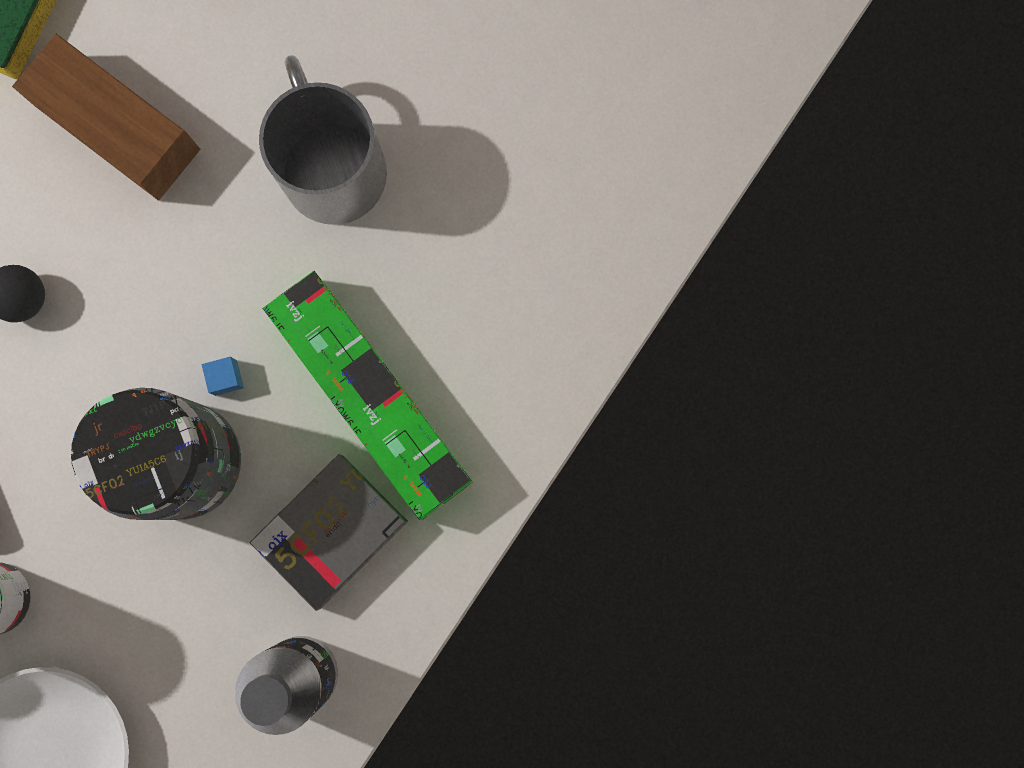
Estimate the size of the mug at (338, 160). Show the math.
Actual span ~ 10.4 cm
Opposite edges: (266, 113), (383, 190)
Span in pixels = sqrt((383 - 266)**2 + (190 - 113)**2) = 140 px
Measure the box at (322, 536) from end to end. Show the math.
Actual span ~ 9.1 cm
Opposite edges: (283, 577), (373, 486)
Span in pixels = sqrt((373 - 283)**2 + (577 - 486)**2) = 128 px
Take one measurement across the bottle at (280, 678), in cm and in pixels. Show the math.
Actual span ~ 5.3 cm
Opposite edges: (257, 655), (314, 712)
Span in pixels = sqrt((314 - 257)**2 + (712 - 655)**2) = 81 px
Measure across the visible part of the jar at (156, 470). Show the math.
Actual span ~ 8.6 cm
Opposite edges: (156, 389), (156, 519)
Span in pixels = 519 - 389 = 130 px
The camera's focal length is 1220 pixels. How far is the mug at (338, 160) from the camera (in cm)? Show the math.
Distance = focal length * actual span / span in pixels = 1220 * 10.4 / 140 = 90.6 cm
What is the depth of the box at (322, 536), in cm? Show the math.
Distance = focal length * actual span / span in pixels = 1220 * 9.1 / 128 = 86.7 cm
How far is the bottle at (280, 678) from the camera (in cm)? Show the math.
Distance = focal length * actual span / span in pixels = 1220 * 5.3 / 81 = 79.8 cm
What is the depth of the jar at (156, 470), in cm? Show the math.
Distance = focal length * actual span / span in pixels = 1220 * 8.6 / 130 = 80.7 cm
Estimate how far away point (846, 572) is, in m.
1.756
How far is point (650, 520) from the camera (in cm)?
176.4
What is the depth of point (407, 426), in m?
0.878
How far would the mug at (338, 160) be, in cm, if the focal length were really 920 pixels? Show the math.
Distance = focal length * actual span / span in pixels = 920 * 10.4 / 140 = 68.3 cm
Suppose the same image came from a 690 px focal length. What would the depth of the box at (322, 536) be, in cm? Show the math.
Distance = focal length * actual span / span in pixels = 690 * 9.1 / 128 = 49.1 cm
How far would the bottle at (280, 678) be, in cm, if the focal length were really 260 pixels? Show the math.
Distance = focal length * actual span / span in pixels = 260 * 5.3 / 81 = 17.0 cm
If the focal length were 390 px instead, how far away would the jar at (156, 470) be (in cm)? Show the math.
Distance = focal length * actual span / span in pixels = 390 * 8.6 / 130 = 25.8 cm
